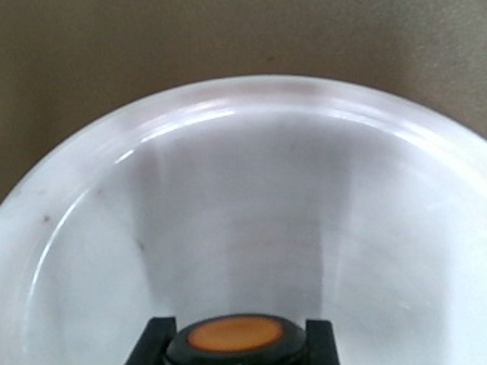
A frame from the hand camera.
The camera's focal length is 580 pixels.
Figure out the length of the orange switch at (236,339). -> Looks like 26 mm.
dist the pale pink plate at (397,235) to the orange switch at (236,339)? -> The distance is about 51 mm.
